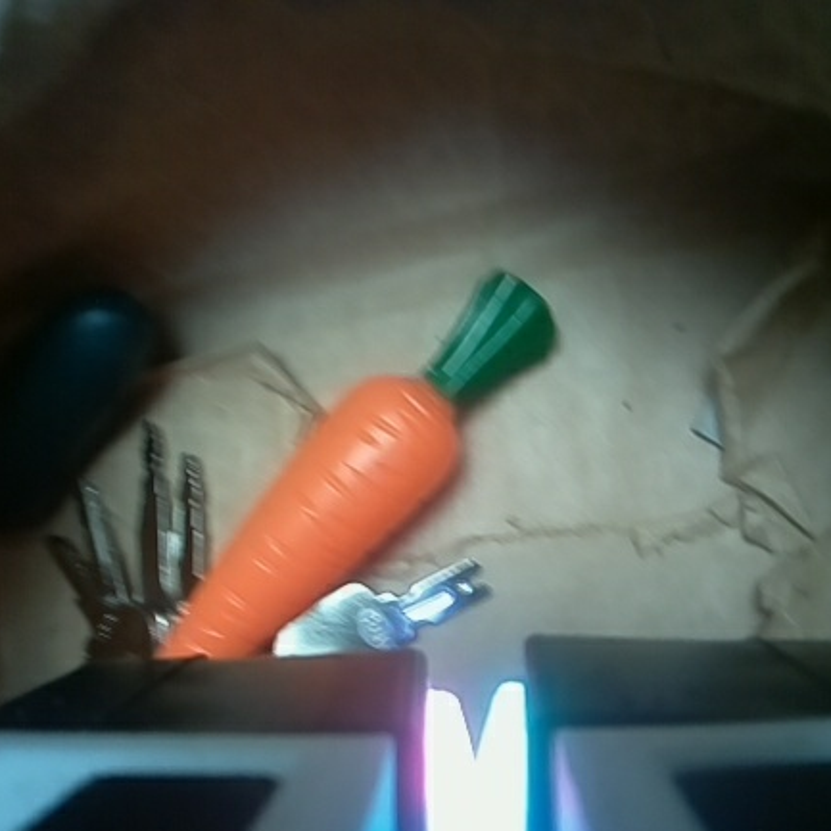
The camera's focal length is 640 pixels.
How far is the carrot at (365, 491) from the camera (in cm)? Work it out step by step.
Physical span ≈ 2.8 cm
Opposite edges: (309, 436), (400, 526)
Span in the image = √((400 - 309)² + (526 - 436)²) = 128 px
Distance from the camera = focal length · physical span / span in the image = 640 · 2.8 / 128 = 14.0 cm
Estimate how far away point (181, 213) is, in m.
0.152
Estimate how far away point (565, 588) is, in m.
0.151
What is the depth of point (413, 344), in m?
0.161
